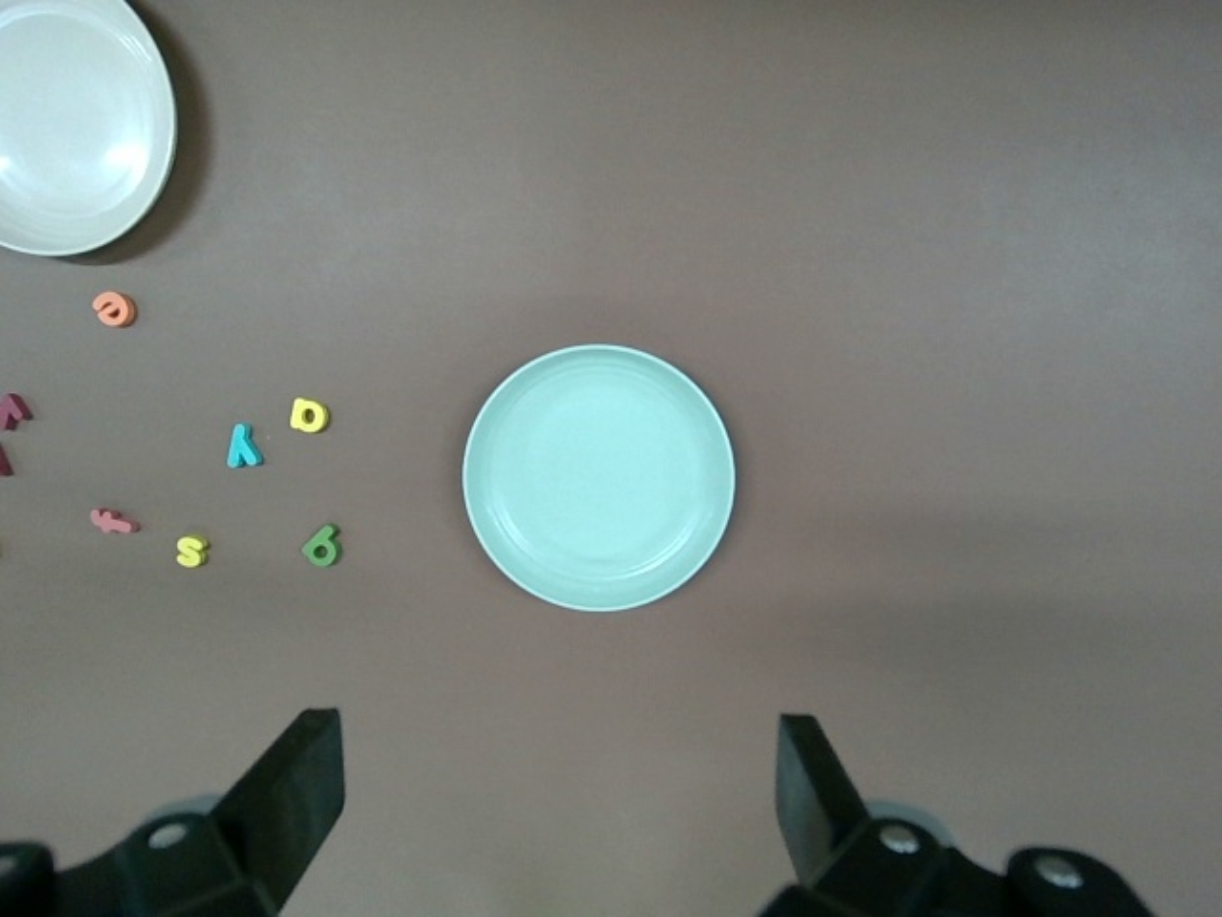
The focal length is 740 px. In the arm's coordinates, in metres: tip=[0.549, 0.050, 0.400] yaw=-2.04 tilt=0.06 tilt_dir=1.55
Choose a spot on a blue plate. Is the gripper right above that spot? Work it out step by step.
Blue plate: pixel (600, 457)
Going straight down, the gripper lands at: (624, 465)
Error right in the image ≈ -0.018 m
Error up in the image ≈ 0.007 m
Image right, in the arm's axes = (cos(yaw), sin(yaw)) = (cos(-2.04), sin(-2.04)) = (-0.452, -0.892)
Image up, in the arm's axes = (-sin(yaw), cos(yaw)) = (0.892, -0.452)
Move = error right × image right + error up × image up = -0.018 × (-0.452, -0.892) + 0.007 × (0.892, -0.452) = (0.014, 0.013) m
Goal = tip + move = (0.549, 0.050) + (0.014, 0.013) = (0.563, 0.063) m
Distance to move = √(0.014² + 0.013²) = 0.019 m
Lined up (within 0.02 m)? 0.019 < 0.02, so yes
